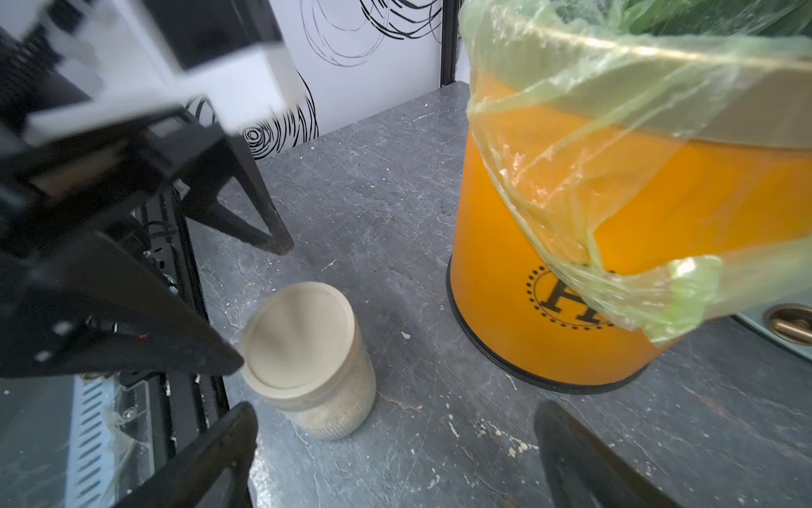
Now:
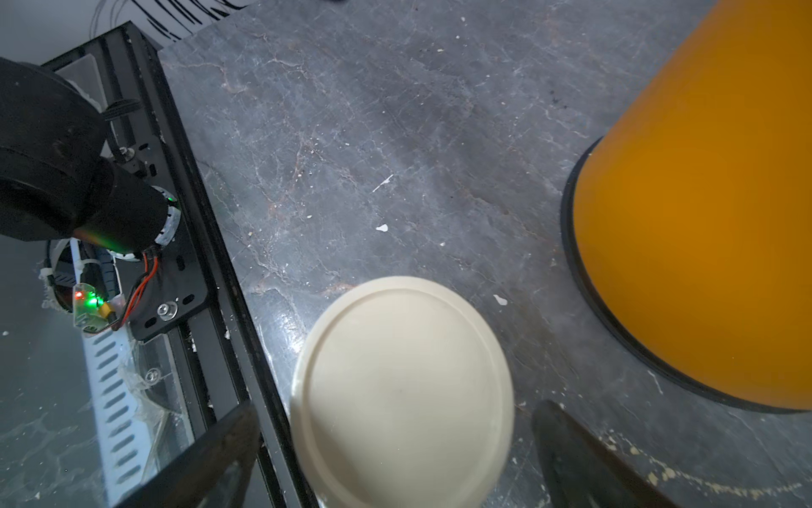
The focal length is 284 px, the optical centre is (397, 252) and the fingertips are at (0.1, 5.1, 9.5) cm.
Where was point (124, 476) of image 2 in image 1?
[84, 504]
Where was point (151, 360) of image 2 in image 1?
[130, 403]
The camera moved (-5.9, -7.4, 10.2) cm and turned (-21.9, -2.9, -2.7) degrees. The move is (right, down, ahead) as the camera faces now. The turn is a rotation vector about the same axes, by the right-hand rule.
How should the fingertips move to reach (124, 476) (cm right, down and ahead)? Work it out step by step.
Match in image 1: (84, 504)
Lens distortion: small
With the camera's turn undone = (84, 504) rotated by (21.9, 2.9, 2.7) degrees = (163, 337)
Shift in y = 337 - 476 = -139 px
Pixels from centre = 337 - 252 = 85 px
Depth = (focal length * move down - pixels from centre * move ahead) / shift = (284 * (-7.4) - 85 * 10.2) / (-139) = (-2101.6 - 867) / (-139) = -2968.6 / (-139) = 21.4 cm
Right of the camera ≈ -20.6 cm
Down from the camera ≈ 15.8 cm
From the fingertips = (right, down, depth) - fingertips = (-20.6, 15.8, 21.4) - (0.1, 5.1, 9.5) = (-20.7, 10.7, 11.9) cm
Between the fingers? no
